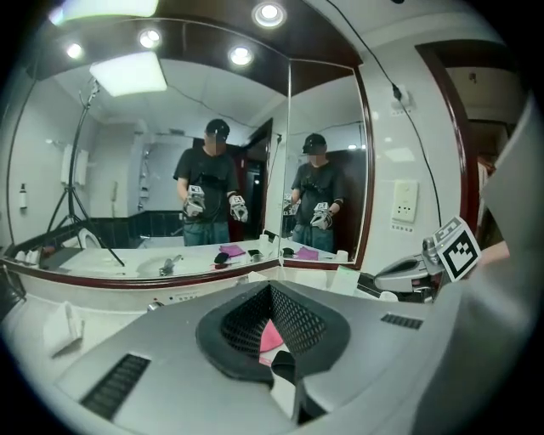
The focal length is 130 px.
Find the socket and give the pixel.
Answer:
(406, 203)

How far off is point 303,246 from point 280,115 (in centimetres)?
114.3

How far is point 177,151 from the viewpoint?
170.2 centimetres

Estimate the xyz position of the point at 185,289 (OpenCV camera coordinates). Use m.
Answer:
(-0.266, 0.236, 0.333)

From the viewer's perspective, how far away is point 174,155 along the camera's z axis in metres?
1.695

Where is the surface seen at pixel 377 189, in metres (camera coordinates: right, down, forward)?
(0.448, -0.109, 0.433)

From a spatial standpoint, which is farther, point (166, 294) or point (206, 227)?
point (206, 227)

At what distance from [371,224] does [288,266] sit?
397 mm

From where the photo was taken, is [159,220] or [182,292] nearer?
[182,292]

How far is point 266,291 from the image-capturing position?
0.320ft

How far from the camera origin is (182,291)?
0.327 m

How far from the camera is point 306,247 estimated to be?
3.291 ft

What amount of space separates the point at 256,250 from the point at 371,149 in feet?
2.973

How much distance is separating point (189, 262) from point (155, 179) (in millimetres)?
1863

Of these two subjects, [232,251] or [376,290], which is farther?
[232,251]

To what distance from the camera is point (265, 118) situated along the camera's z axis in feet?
3.778

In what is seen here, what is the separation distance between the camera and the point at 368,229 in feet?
1.529

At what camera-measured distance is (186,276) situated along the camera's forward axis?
0.336m
